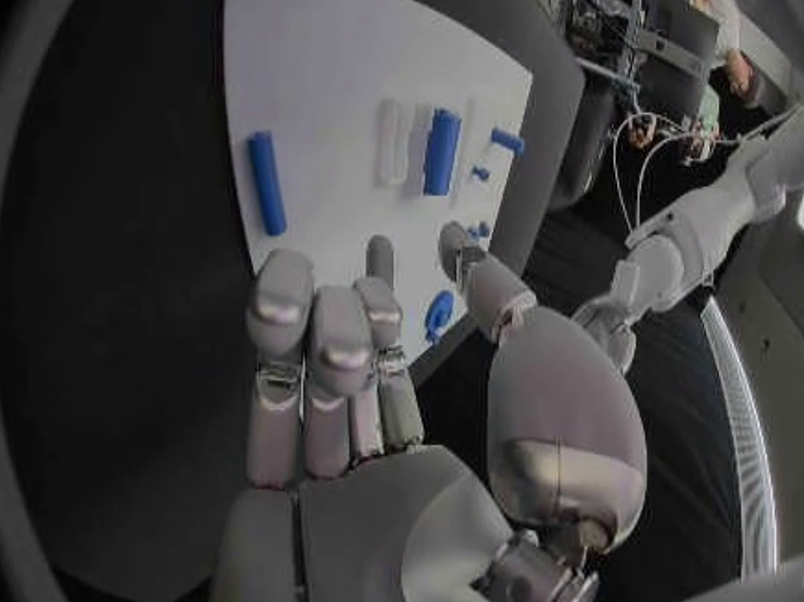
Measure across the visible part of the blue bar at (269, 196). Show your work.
Real size ≈ 4.9 cm
Opposite edges: (258, 134), (276, 235)
Apparent size = sqrt((276 - 258)^2 + (235 - 134)^2) = 103 px
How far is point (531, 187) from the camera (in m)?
0.51
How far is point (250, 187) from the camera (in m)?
0.12
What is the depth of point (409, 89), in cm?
17.0
